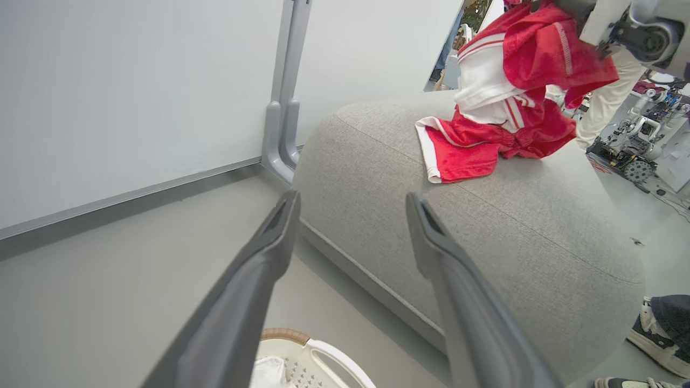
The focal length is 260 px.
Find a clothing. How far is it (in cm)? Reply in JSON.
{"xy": [528, 54], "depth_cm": 33.6}
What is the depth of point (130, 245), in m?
0.484
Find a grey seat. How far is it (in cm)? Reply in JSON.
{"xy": [528, 217], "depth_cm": 33.7}
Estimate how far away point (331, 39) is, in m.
0.705
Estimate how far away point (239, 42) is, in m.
0.510
